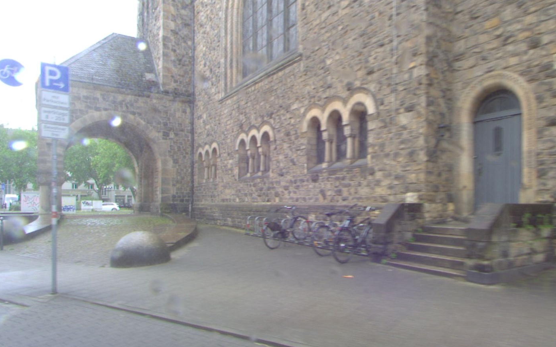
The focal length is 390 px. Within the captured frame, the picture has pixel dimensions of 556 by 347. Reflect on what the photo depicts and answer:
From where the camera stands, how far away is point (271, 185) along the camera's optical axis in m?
14.5

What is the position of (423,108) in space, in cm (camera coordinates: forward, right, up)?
(859, 326, 140)

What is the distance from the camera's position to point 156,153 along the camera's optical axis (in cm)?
2222

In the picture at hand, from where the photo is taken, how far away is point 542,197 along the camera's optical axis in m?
7.19

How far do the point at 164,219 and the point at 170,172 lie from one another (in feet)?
10.4

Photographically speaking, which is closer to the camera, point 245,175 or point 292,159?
point 292,159

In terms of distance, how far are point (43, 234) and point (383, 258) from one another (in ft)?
40.6

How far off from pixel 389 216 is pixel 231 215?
10.6m

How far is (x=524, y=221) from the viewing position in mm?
6264

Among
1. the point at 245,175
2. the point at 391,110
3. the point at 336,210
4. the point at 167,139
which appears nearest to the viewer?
the point at 391,110

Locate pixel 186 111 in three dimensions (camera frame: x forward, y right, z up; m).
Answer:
(22.42, -5.01, 3.25)

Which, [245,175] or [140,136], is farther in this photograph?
[140,136]

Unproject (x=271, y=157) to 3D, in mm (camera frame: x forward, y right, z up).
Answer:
(14610, -223, 556)

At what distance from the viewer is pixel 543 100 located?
7.28 metres

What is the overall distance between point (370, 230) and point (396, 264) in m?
1.36

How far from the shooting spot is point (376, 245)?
788 centimetres

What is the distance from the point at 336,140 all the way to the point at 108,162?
219 feet

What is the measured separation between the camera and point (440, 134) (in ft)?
28.5

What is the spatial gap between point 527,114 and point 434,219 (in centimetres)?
279

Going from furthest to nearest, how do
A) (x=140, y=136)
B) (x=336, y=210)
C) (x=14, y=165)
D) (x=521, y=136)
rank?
(x=14, y=165)
(x=140, y=136)
(x=336, y=210)
(x=521, y=136)

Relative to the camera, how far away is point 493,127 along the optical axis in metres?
8.42

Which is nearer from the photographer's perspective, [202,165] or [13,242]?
[13,242]

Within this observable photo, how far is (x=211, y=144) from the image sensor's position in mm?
20034
